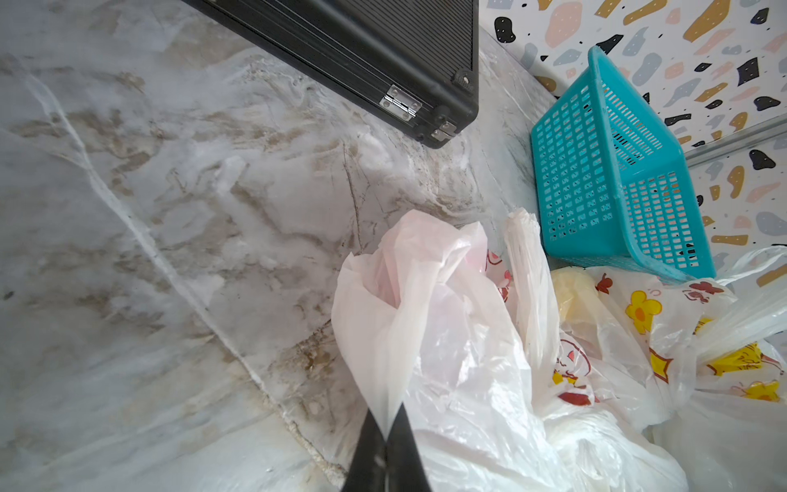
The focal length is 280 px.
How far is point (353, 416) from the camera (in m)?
0.196
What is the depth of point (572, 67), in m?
0.485
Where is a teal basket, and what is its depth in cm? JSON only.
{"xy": [621, 216], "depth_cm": 27.0}
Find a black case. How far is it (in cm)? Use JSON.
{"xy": [392, 53], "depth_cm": 20.6}
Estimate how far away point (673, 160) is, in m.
0.487
